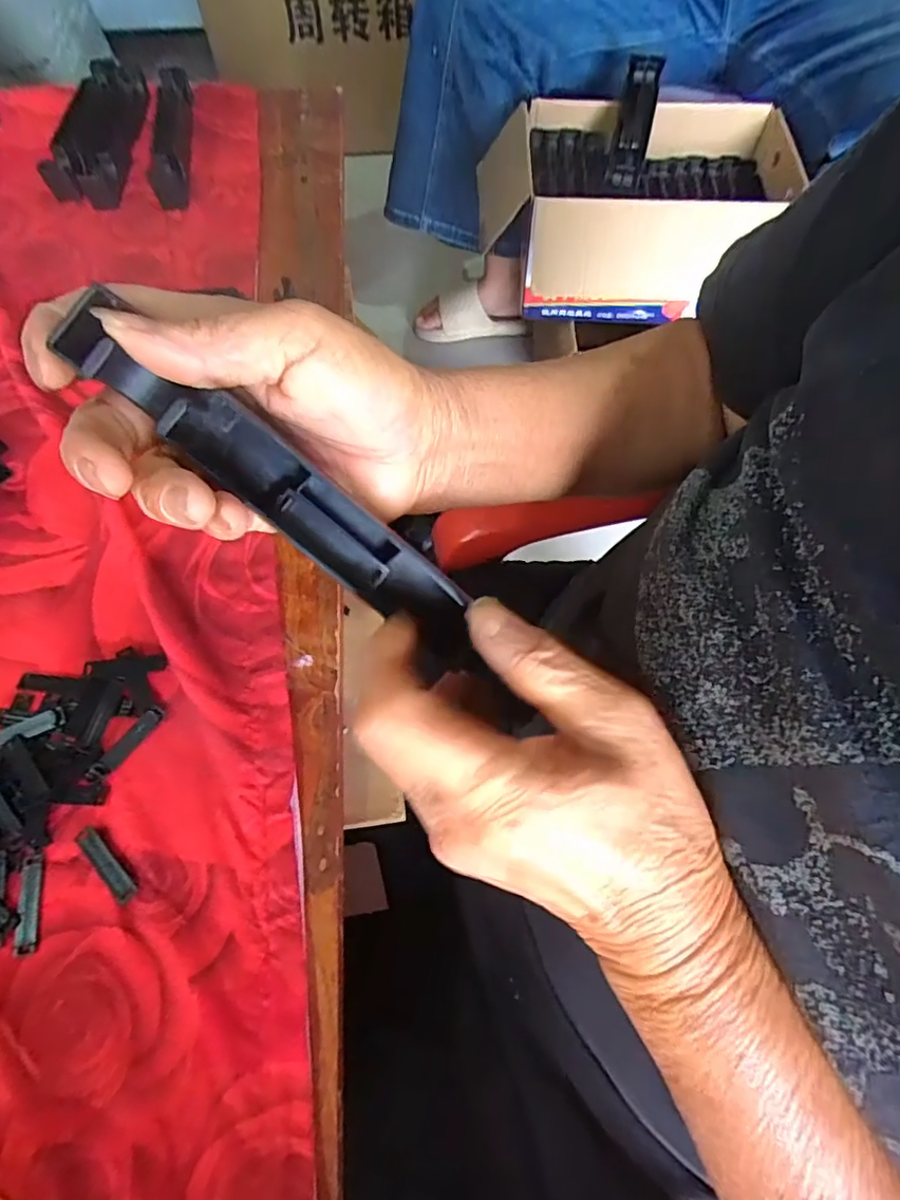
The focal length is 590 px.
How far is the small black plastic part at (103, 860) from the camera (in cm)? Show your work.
Opposite edges: (83, 829), (132, 899)
True size ≈ 4.4 cm
Size in pixels = √((132 - 83)² + (899 - 829)²) = 85 px
Depth = focal length · true size / size in pixels = 590 · 4.4 / 85 = 30.5 cm
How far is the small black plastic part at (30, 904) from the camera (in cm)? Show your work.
Opposite edges: (35, 856), (25, 954)
True size ≈ 5.0 cm
Size in pixels = √((35 - 25)² + (954 - 856)²) = 99 px
Depth = focal length · true size / size in pixels = 590 · 5.0 / 99 = 29.8 cm
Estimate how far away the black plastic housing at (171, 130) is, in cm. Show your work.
Opposite edges: (176, 67), (168, 210)
True size ≈ 13.8 cm
Size in pixels = √((176 - 168)² + (210 - 67)²) = 143 px
Depth = focal length · true size / size in pixels = 590 · 13.8 / 143 = 56.9 cm
